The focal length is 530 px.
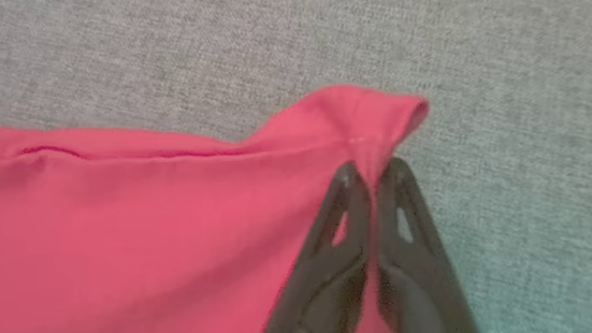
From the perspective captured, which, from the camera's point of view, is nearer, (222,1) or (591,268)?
(591,268)

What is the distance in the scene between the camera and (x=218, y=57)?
0.487ft

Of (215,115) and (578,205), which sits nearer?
(578,205)

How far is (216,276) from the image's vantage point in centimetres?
12.5

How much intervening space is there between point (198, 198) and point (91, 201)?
28 millimetres

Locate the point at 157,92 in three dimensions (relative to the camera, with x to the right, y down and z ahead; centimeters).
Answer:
(-3.7, -2.0, 14.9)

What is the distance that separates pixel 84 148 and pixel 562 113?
124 mm

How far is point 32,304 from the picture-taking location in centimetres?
13.3

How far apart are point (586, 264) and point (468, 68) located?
0.057 m

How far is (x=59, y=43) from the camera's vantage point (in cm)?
15.8

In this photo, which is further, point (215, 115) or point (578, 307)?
point (215, 115)

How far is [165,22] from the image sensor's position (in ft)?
0.506

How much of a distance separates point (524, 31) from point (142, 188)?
0.357 feet

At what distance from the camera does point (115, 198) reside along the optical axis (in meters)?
0.138

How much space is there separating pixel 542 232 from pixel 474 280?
0.067 ft

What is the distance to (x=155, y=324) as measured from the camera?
127mm

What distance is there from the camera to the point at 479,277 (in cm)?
12.3

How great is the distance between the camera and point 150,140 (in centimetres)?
14.2

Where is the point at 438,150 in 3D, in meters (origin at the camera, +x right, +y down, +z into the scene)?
(0.036, -0.004, 0.132)

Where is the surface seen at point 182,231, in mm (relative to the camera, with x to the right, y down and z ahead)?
(-26, 15, 131)

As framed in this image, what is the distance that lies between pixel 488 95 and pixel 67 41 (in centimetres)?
11.9
